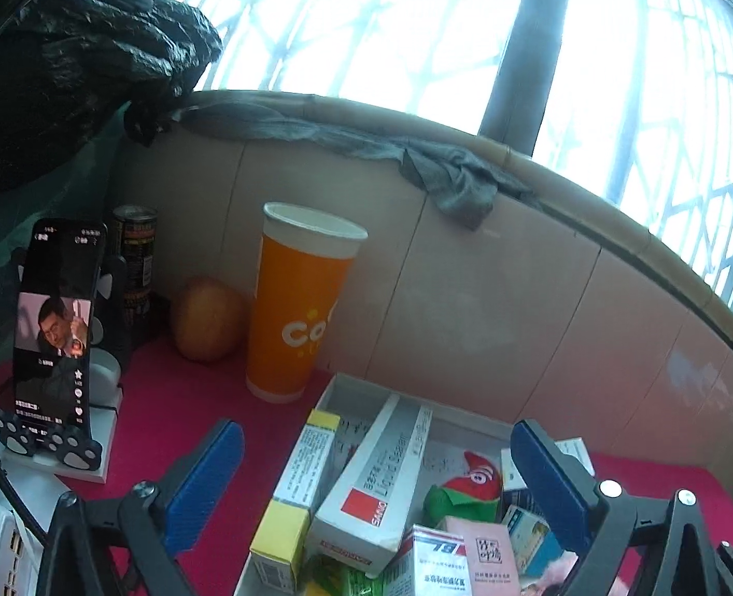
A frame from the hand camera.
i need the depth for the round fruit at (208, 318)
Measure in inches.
10.6 inches
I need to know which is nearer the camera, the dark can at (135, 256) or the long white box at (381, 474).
the long white box
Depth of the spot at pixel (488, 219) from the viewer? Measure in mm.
285 millimetres
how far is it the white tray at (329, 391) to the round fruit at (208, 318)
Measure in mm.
131 millimetres
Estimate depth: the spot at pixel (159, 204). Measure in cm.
32.1 centimetres
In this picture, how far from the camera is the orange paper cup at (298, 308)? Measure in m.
0.239 metres
